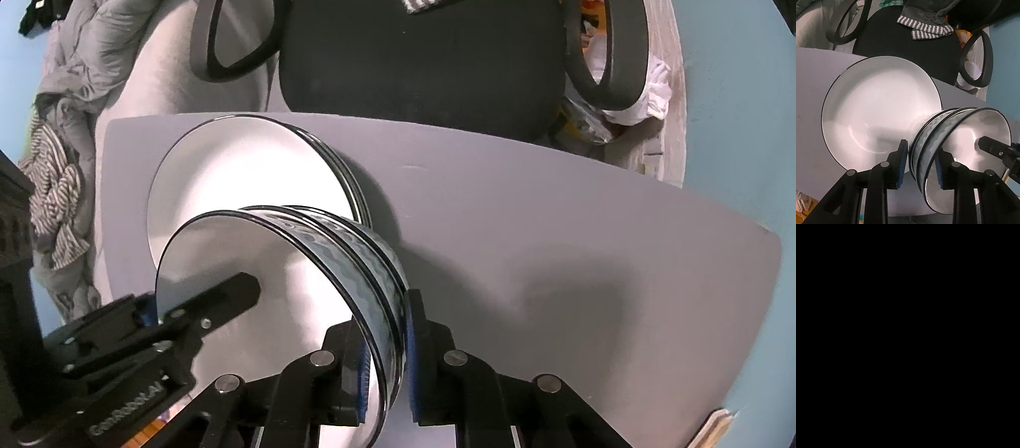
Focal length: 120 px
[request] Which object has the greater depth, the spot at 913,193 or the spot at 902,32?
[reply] the spot at 902,32
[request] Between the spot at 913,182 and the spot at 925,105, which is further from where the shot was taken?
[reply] the spot at 913,182
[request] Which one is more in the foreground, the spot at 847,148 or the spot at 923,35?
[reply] the spot at 847,148
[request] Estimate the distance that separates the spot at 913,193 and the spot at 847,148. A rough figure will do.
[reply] approximately 8 inches
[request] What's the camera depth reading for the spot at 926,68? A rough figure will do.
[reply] approximately 17 inches
